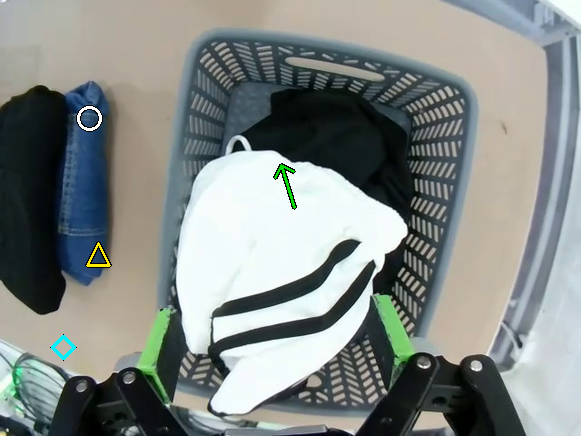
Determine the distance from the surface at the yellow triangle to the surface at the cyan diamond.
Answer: 0.213 m.
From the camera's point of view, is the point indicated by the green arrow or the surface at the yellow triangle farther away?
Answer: The surface at the yellow triangle.
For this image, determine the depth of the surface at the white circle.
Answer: 0.285 m.
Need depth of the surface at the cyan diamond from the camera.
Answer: 0.404 m.
